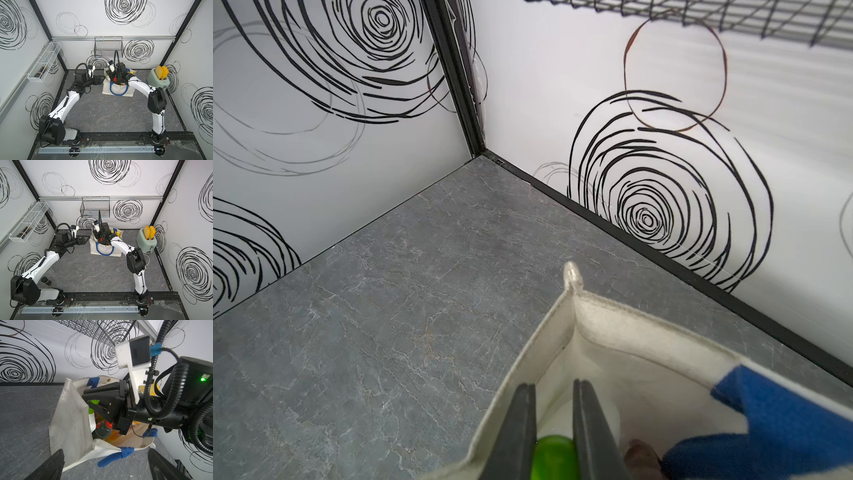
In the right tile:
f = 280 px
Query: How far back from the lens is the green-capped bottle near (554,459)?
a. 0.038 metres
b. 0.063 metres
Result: b
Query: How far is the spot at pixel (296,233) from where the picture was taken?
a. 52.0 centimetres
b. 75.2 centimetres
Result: a
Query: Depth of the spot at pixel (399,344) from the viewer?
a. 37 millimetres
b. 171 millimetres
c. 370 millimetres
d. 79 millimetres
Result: c
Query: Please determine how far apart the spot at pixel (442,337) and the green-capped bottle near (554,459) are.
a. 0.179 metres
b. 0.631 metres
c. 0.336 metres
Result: c
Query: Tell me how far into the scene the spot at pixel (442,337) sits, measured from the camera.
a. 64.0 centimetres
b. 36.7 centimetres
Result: b
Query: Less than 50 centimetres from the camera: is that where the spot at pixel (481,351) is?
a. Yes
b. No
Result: a
